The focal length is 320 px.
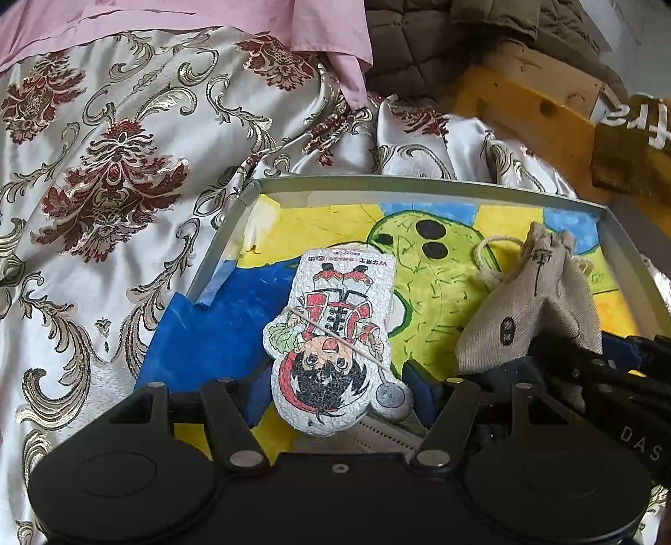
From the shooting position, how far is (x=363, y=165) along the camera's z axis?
40.9 centimetres

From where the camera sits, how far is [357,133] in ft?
1.401

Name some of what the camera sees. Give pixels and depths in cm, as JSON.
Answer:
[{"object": "pouch", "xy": [533, 311], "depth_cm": 14.6}, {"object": "shallow grey tray", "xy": [422, 184], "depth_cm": 26.4}]

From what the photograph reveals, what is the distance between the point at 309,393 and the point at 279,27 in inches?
25.60

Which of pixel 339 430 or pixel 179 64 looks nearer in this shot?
pixel 339 430

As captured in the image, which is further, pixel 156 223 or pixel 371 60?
pixel 371 60

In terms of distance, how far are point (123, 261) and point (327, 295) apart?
199 millimetres

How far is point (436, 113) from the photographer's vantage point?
40.7 cm

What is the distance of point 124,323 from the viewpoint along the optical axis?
196mm

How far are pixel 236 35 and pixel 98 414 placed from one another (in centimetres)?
47.5

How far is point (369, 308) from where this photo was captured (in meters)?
0.148

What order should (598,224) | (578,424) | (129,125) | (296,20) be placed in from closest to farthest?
(578,424)
(598,224)
(129,125)
(296,20)

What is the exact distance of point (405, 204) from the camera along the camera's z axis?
27.3 centimetres

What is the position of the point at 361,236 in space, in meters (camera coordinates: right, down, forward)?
(0.021, -0.029, 0.258)

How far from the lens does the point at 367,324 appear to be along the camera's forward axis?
0.143 metres

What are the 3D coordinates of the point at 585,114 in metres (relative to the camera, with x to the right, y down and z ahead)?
(0.336, -0.222, 0.293)

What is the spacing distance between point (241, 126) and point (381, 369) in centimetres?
30.5

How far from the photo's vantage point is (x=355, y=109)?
442 mm
